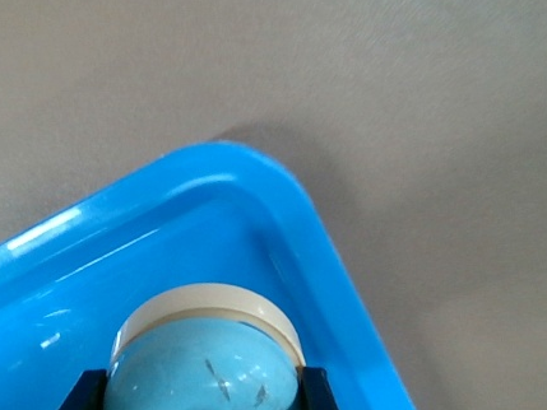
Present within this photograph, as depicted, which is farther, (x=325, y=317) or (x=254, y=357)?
(x=325, y=317)

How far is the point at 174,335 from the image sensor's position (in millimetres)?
132

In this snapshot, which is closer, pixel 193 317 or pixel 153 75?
pixel 193 317

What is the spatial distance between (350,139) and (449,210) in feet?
0.164

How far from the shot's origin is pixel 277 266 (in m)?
0.202

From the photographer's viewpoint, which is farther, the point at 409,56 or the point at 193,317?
the point at 409,56

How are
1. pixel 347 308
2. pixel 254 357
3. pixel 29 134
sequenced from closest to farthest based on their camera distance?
pixel 254 357 → pixel 347 308 → pixel 29 134

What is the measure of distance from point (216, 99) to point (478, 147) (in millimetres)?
106

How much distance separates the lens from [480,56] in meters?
0.196

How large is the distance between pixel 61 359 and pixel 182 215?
8.7cm

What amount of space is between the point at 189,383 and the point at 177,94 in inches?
4.62

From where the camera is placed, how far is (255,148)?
0.200 meters

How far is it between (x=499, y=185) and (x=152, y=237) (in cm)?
14.2

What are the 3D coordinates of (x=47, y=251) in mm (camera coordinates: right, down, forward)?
(-81, 17, 171)

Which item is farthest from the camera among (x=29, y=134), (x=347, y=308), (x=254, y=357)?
(x=29, y=134)

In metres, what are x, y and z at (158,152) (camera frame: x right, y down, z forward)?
(-0.047, -0.022, 0.201)

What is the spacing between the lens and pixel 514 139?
201 millimetres

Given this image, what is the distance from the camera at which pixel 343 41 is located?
195 mm

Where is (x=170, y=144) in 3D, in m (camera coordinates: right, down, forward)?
(-0.043, -0.025, 0.200)

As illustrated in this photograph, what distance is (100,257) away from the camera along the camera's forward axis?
200 mm

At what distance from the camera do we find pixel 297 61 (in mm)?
196

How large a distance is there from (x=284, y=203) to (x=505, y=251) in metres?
0.100

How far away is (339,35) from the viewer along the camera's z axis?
0.194 metres
